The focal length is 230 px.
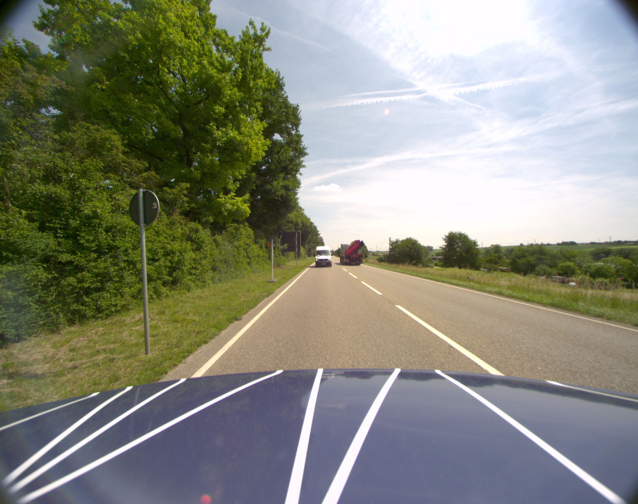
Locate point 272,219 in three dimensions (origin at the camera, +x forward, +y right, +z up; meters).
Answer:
(26.22, -5.33, 3.72)

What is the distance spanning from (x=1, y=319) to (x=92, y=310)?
1.44 meters

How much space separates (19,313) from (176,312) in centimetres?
272

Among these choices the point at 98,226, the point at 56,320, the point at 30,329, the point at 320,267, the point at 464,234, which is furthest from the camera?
the point at 464,234

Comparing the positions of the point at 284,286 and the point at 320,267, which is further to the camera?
the point at 320,267

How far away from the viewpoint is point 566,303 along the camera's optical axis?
832 cm

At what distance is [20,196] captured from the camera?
14.4 ft

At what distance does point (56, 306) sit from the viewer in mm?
4599

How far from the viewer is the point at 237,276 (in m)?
13.7

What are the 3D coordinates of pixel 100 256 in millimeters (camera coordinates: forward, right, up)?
(5391, -5103, -113)

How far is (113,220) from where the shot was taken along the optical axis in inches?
222

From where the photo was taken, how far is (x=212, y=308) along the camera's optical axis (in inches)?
272

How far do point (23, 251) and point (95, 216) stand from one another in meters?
1.34

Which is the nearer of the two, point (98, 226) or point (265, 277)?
point (98, 226)

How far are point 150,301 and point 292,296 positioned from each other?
4625 millimetres

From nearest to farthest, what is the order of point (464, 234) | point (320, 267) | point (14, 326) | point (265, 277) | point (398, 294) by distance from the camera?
point (14, 326), point (398, 294), point (265, 277), point (320, 267), point (464, 234)

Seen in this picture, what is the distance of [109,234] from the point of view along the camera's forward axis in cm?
558

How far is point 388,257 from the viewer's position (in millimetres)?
77576

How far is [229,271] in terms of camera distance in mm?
12903

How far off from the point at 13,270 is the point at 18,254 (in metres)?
0.28

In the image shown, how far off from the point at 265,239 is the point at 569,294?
20.0 metres

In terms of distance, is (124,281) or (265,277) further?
(265,277)

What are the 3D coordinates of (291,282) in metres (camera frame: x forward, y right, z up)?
(14.14, -1.69, -1.86)
